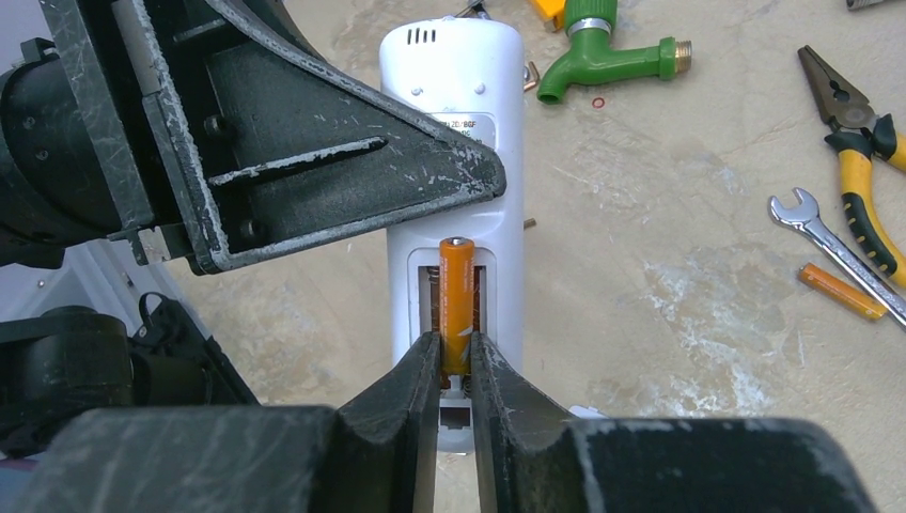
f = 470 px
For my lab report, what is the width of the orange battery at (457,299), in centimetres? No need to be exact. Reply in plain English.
Side to side, the width of the orange battery at (457,299) is about 1 centimetre.
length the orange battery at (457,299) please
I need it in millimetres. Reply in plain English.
At its longest, the orange battery at (457,299) measures roughly 43 millimetres.
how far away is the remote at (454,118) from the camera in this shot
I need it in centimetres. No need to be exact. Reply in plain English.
From where the picture was taken, the remote at (454,118) is about 14 centimetres away.
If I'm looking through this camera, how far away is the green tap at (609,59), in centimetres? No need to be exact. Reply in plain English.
Looking through the camera, the green tap at (609,59) is about 33 centimetres away.
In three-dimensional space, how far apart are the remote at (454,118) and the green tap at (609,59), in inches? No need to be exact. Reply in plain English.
As the crow flies, the remote at (454,118) to the green tap at (609,59) is 10 inches.
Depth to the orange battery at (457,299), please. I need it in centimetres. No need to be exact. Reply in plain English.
The distance between the lens and the orange battery at (457,299) is 13 centimetres.
